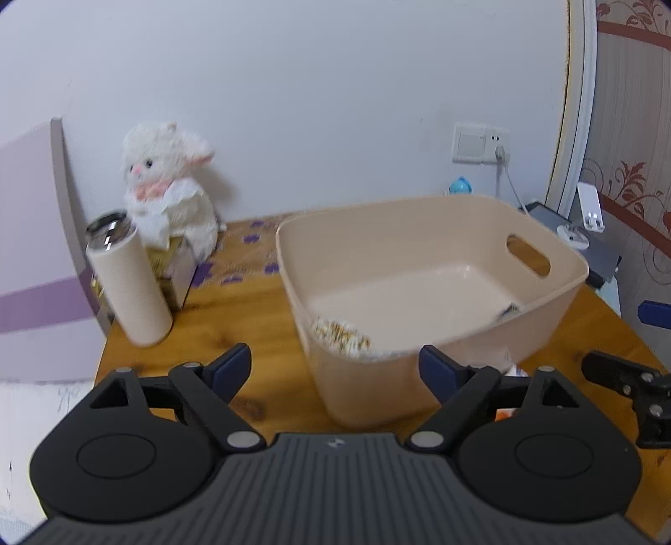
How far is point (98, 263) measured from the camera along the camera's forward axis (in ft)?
0.797

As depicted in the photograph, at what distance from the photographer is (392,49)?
18.05 inches

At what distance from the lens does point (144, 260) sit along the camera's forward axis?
0.289 metres

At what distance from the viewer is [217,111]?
44.8 cm

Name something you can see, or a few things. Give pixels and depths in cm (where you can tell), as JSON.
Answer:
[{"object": "floral cloth", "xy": [342, 336], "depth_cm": 31.7}, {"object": "white plush lamb", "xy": [168, 189], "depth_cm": 38.8}, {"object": "wooden table", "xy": [235, 306], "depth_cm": 37.9}, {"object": "beige bin", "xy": [558, 289]}, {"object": "cream flask", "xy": [128, 281], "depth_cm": 26.9}]

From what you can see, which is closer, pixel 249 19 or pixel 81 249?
pixel 249 19

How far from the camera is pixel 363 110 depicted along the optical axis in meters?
0.519

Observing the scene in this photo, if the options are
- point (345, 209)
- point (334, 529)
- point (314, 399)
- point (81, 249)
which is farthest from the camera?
point (81, 249)

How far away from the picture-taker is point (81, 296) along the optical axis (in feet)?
1.415

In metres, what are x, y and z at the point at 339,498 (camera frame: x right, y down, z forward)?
(0.000, 0.039, 0.043)

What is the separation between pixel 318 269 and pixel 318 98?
0.325 meters

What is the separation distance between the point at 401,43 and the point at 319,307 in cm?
49.0

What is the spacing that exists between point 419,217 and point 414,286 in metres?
0.090

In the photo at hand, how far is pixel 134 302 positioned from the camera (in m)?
0.284

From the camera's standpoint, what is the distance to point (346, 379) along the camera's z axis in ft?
0.622

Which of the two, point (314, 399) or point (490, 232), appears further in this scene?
point (490, 232)

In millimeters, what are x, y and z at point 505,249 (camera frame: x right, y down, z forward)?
(222, -31, 372)

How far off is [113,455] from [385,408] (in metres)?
0.208
